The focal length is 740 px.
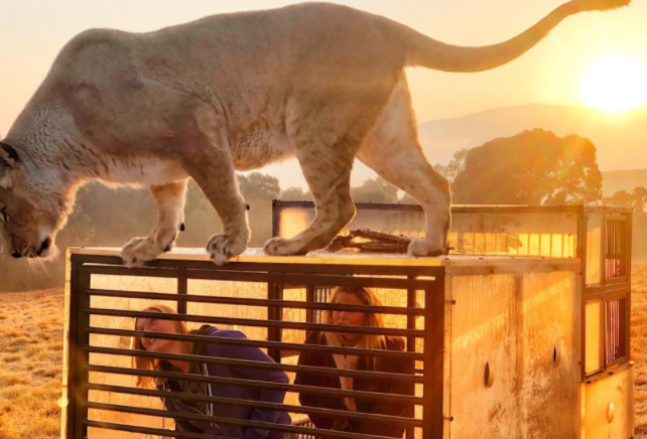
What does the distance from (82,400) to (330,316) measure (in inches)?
46.1

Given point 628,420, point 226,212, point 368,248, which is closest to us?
point 226,212

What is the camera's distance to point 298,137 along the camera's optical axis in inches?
138

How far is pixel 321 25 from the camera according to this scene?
365cm

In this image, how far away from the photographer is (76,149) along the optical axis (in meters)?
3.65

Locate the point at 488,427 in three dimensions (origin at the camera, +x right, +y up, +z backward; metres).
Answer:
(0.62, -0.79, -2.80)

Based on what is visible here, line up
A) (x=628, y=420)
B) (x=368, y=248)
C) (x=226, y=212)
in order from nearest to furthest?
(x=226, y=212)
(x=368, y=248)
(x=628, y=420)

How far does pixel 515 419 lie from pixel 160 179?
2.00 m

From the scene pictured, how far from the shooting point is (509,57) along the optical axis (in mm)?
3710

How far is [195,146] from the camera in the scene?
343 cm

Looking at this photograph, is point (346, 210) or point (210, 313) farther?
point (210, 313)

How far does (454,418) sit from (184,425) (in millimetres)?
1567

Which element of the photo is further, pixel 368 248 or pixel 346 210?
pixel 368 248

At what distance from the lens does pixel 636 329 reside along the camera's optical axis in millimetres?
19735

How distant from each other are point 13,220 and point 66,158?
39 centimetres

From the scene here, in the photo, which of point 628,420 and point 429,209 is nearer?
point 429,209

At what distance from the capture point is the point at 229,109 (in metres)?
3.64

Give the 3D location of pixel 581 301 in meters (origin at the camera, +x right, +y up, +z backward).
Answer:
(1.88, -0.60, -5.39)

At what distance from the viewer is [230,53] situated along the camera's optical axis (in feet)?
12.0

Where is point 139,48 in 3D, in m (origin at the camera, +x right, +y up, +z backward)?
(-0.91, 0.85, -3.68)

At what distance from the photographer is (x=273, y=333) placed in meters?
4.33

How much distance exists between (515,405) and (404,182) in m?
1.19

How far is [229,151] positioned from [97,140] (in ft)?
2.13
